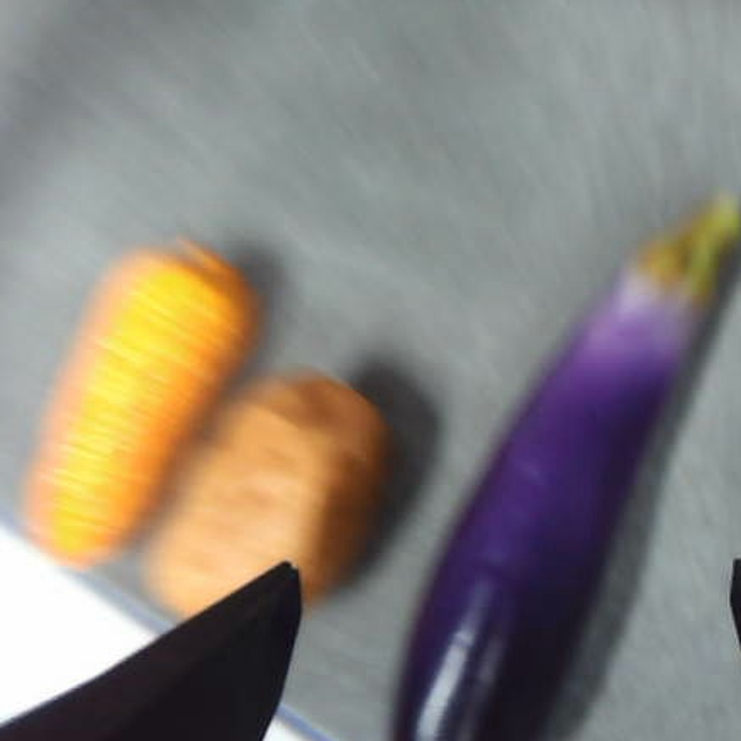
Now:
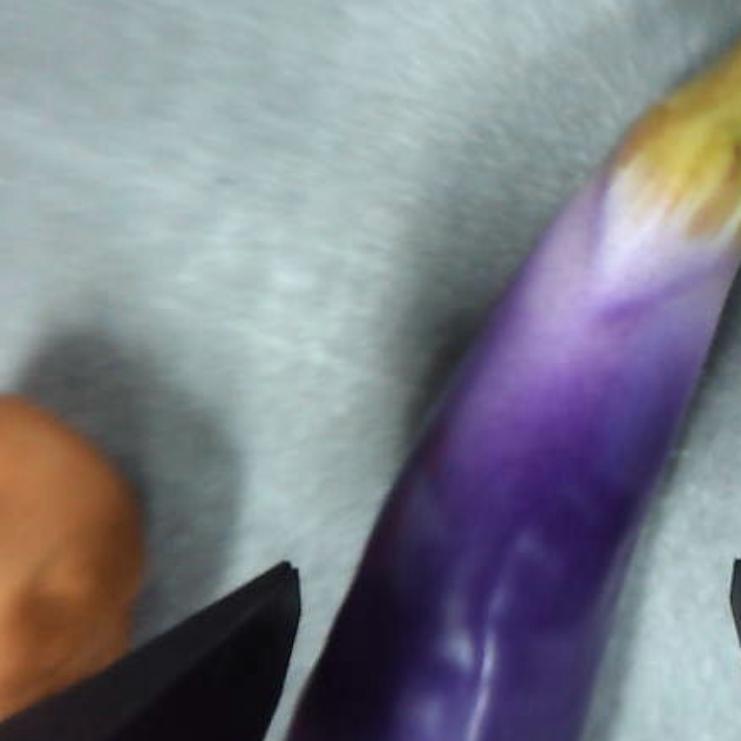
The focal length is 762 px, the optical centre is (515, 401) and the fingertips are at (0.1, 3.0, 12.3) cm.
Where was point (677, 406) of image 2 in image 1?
[663, 388]
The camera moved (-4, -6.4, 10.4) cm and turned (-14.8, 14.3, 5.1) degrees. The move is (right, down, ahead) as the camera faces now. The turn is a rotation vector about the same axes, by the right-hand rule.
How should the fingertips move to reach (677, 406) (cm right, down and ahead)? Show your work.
Match in image 1: (663, 388)
Lens distortion: small
With the camera's turn undone = (663, 388) rotated by (14.8, -14.3, -5.1) degrees = (461, 182)
Parallax in y = 182 - 406 = -224 px
Pixels from centre = 182 - 401 = -219 px
Depth = (focal length · move down - pixels from centre · move ahead) / parallax = (762 · (-6.4) - (-219) · 10.4) / (-224) = (-4876.8 - (-2277.6)) / (-224) = -2599.2 / (-224) = 11.6 cm
Right of the camera = (x - centre x) · depth / focal length = (677 - 515) · 11.6 / 762 = 2.5 cm
Down from the camera = (y - centre y) · depth / focal length = (406 - 401) · 11.6 / 762 = 0.1 cm
Offset = (right, down, depth) - fingertips = (2.5, 0.1, 11.6) - (0.1, 3.0, 12.3) = (2.4, -2.9, -0.7) cm
Would the fingertips close on that exact spot? no
